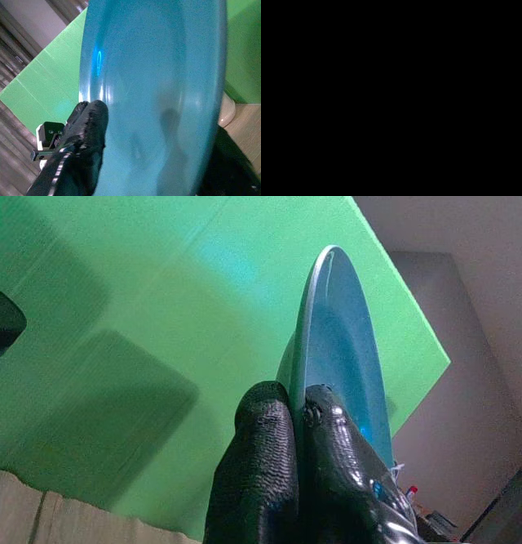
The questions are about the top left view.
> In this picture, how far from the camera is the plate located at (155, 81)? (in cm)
12.5 centimeters
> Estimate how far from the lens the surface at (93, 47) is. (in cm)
20.9 centimeters
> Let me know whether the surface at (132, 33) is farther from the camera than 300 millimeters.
No
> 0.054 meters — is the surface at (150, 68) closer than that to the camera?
No
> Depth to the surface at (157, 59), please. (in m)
0.120 meters
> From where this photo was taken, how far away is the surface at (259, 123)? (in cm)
33.2 centimeters
